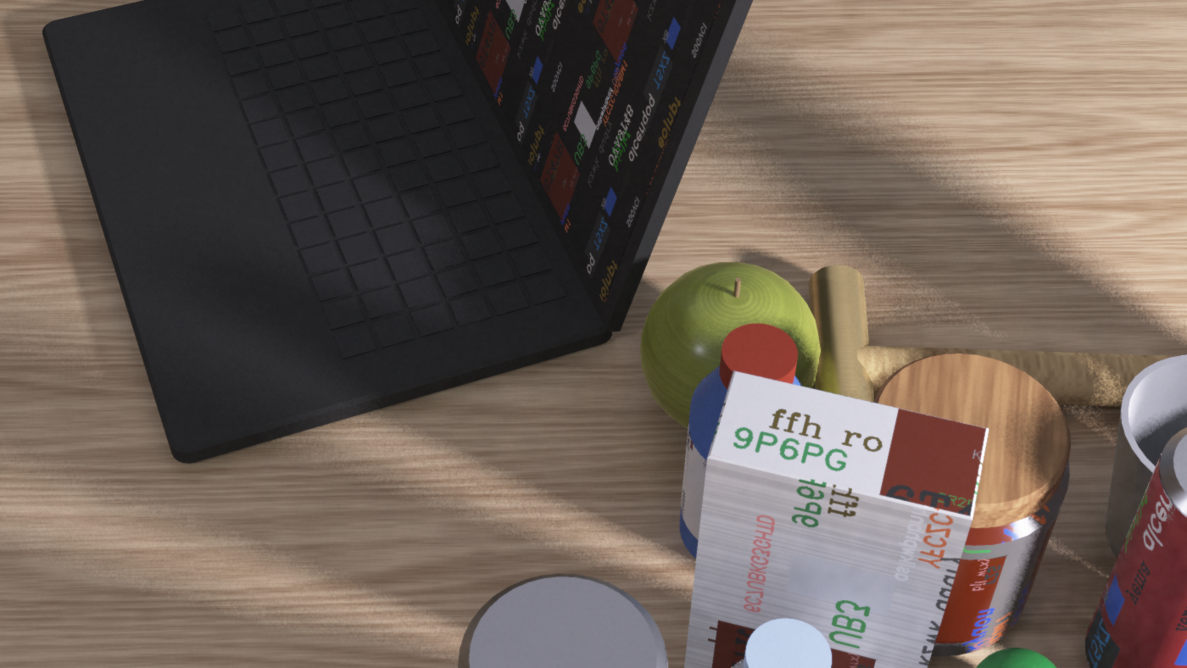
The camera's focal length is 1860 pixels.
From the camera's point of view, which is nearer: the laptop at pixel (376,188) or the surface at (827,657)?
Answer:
surface at (827,657)
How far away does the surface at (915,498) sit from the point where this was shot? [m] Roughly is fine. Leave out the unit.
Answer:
0.62
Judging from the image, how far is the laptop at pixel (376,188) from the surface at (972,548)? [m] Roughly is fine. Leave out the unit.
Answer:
0.37
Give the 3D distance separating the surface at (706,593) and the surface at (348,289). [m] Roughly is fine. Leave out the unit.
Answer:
0.28
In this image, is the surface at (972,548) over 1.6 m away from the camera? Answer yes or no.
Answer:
no
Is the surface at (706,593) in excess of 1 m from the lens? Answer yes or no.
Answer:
no
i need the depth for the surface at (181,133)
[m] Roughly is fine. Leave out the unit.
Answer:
0.96
